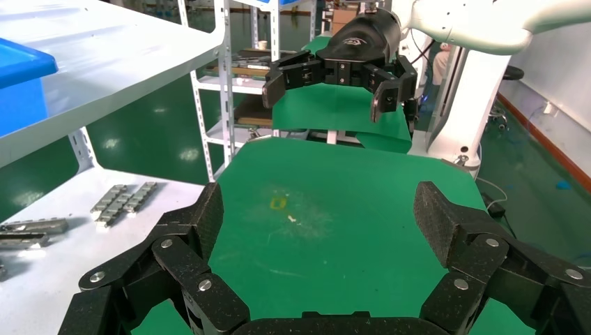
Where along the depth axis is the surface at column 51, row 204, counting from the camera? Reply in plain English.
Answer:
The picture puts the surface at column 51, row 204 at a depth of 826 millimeters.
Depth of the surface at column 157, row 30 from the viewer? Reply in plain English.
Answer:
In this image, the depth of the surface at column 157, row 30 is roughly 590 millimeters.
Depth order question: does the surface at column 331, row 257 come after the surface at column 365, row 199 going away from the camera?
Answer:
No.
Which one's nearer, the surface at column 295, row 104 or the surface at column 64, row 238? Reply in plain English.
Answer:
When the surface at column 295, row 104 and the surface at column 64, row 238 are compared by distance to the camera, the closer is the surface at column 64, row 238.
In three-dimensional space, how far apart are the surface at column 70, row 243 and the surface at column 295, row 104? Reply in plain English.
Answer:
Measured in 3D, the distance from the surface at column 70, row 243 to the surface at column 295, row 104 is 984 millimeters.
